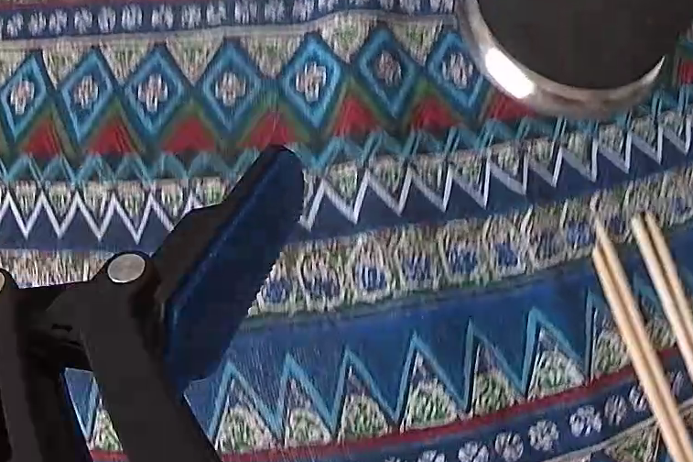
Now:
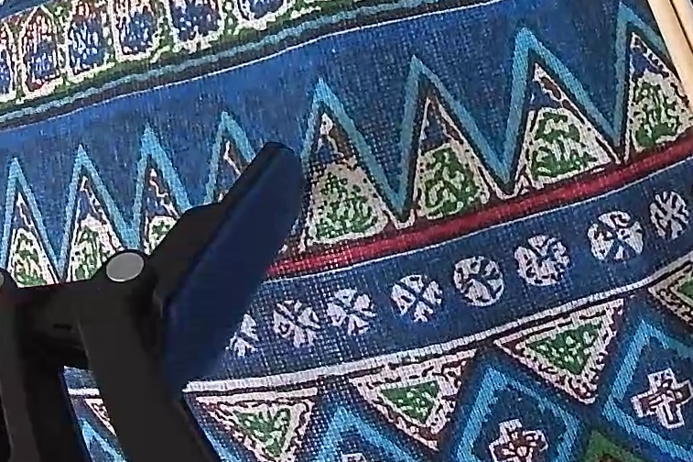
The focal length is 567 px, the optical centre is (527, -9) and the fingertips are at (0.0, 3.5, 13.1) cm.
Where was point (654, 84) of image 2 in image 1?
[607, 339]
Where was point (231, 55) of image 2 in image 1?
[351, 315]
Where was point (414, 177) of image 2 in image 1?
[472, 390]
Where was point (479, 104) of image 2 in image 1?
[508, 350]
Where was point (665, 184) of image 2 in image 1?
[613, 393]
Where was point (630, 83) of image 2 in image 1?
[592, 339]
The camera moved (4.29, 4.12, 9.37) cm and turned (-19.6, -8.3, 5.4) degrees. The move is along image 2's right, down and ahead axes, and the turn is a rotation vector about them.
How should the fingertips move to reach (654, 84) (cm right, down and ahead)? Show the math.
Match in image 1: (607, 339)
Lens distortion: too large to triangulate
Depth by eye: about 13.2 cm
Right of the camera = (x - centre x) * depth / focal length = (654 - 527) * 13.2 / 567 = 3.0 cm
Down from the camera = (y - centre y) * depth / focal length = (84 - (-9)) * 13.2 / 567 = 2.2 cm
From the fingertips = (right, down, depth) - fingertips = (3.0, 2.2, 13.2) - (0.0, 3.5, 13.1) = (3.0, -1.3, 0.1) cm
If I closed now, would that point be between the fingertips? maybe
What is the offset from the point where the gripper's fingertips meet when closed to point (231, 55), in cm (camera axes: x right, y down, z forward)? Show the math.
Match in image 1: (351, 315)
Lens distortion: noticeable, but triangulation still works here
With the camera's turn undone = (351, 315) rotated by (19.6, 8.3, -5.4) degrees = (472, 96)
Parallax in x = 472 - 231 = 241 px
Pixels from centre = 472 - 527 = -55 px
Depth = (focal length * move right - pixels from centre * move ahead) / parallax = (567 * 4.29 - (-55) * 9.37) / 241 = (2432.43 - (-515.35)) / 241 = 2947.78 / 241 = 12.2 cm
Right of the camera: about -7.1 cm
Down from the camera: about 1.5 cm
From the fingertips = (right, down, depth) - fingertips = (-7.1, 1.5, 12.2) - (0.0, 3.5, 13.1) = (-7.1, -2.0, -0.9) cm
If I closed now, would that point be between the fingertips? no
